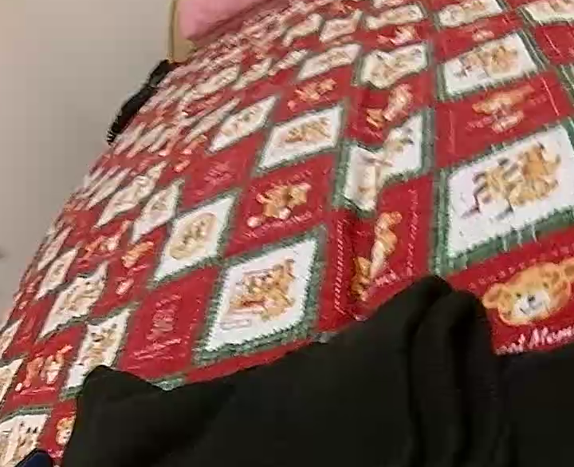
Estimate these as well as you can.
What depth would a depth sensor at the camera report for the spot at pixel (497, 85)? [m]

Approx. 0.330 m.

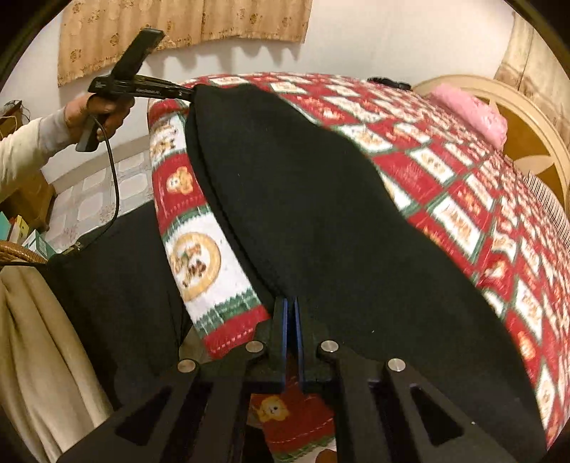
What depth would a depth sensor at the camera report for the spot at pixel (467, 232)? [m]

Approx. 0.206 m.

